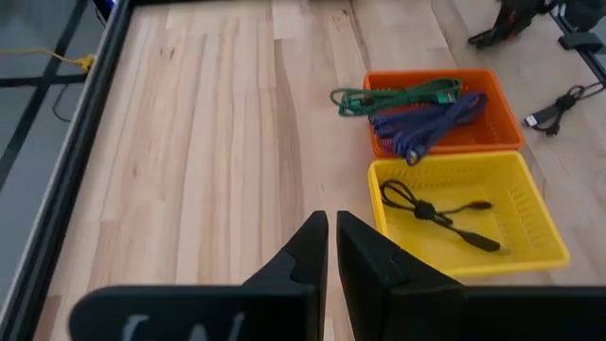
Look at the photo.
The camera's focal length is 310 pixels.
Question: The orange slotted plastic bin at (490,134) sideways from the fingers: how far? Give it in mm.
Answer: right: 202mm

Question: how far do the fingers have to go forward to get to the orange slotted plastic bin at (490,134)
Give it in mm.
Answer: approximately 248mm

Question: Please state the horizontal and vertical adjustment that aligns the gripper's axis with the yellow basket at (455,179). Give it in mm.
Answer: right: 154mm, down: 65mm

